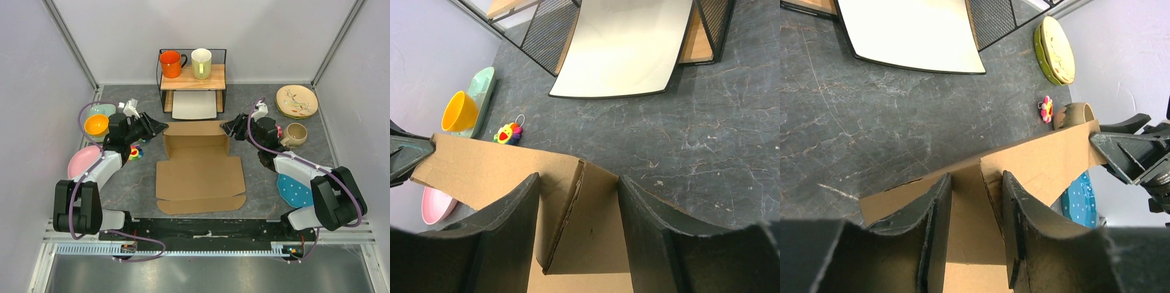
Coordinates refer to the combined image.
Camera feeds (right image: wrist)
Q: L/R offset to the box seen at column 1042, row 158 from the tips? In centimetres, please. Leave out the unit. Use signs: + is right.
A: +5.3
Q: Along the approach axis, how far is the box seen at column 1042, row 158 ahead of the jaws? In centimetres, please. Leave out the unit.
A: 3.4
